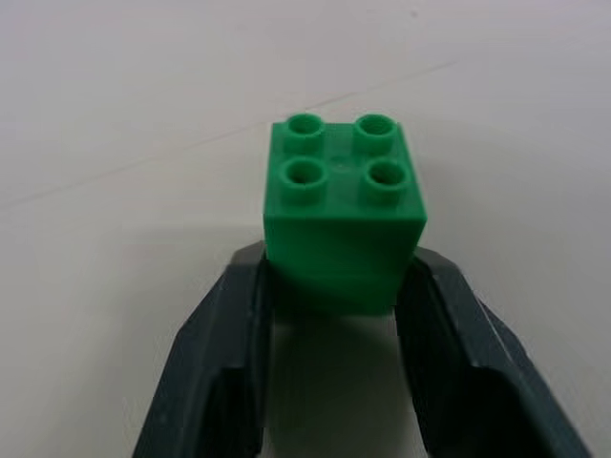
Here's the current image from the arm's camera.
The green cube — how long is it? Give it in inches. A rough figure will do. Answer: 2 inches
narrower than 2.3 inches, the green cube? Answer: yes
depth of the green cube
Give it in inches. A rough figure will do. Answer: 3 inches
